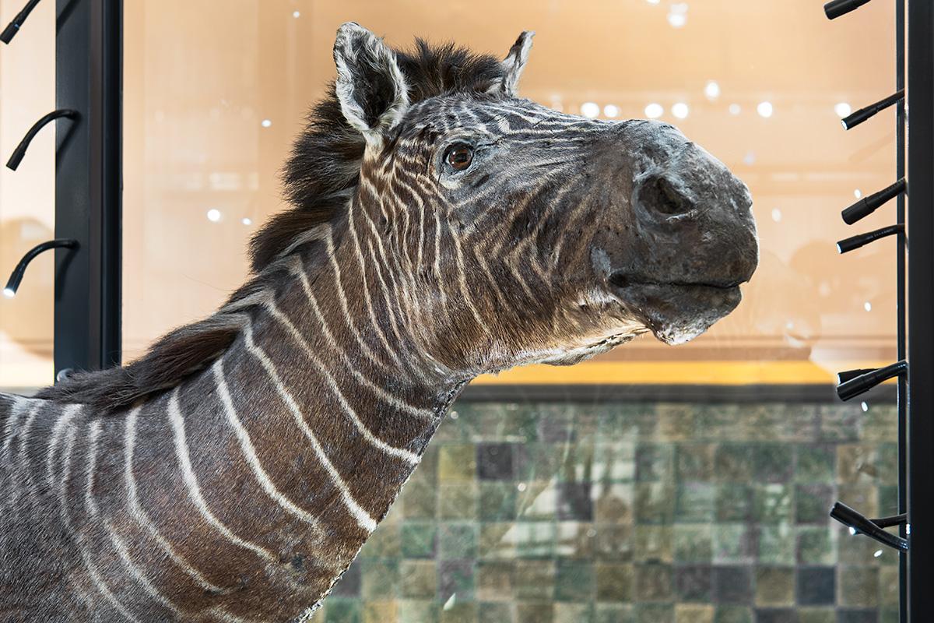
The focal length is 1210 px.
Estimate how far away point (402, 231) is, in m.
1.051
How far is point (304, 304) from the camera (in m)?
1.108
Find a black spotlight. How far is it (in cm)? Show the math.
Pixel: (870, 526)
Endpoints: (830, 509), (907, 543)
Apparent span = sqrt((907 - 830)^2 + (543 - 509)^2) = 84 px
Actual span: about 9.0 cm
Depth = focal length * actual span / apparent span = 1210 * 9.0 / 84 = 129.6 cm
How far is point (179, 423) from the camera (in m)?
1.100
